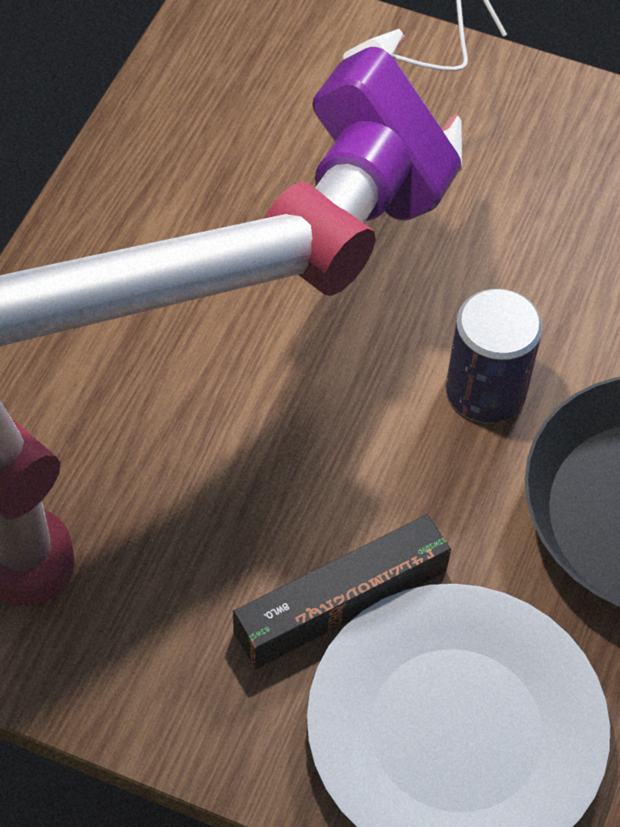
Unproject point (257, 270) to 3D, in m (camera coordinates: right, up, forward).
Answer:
(-0.038, 0.104, 1.221)

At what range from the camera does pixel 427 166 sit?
135.9cm

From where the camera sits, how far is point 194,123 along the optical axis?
169.7cm

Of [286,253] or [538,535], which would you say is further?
[538,535]

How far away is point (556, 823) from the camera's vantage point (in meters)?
1.296

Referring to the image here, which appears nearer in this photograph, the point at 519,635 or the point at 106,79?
the point at 519,635

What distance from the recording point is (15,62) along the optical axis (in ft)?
9.087

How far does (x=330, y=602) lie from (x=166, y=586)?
147 millimetres

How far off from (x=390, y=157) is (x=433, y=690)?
43.1cm

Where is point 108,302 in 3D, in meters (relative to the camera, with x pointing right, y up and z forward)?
(-0.138, 0.076, 1.147)

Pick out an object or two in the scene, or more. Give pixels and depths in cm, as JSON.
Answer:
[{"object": "can", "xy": [493, 355], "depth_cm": 142.3}]

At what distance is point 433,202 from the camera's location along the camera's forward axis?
1368mm

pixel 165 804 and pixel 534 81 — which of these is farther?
pixel 534 81

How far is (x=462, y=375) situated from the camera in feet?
4.820

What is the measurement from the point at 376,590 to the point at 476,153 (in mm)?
520

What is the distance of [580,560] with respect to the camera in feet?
4.715

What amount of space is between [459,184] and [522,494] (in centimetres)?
35.5

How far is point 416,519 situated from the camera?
1.410 meters
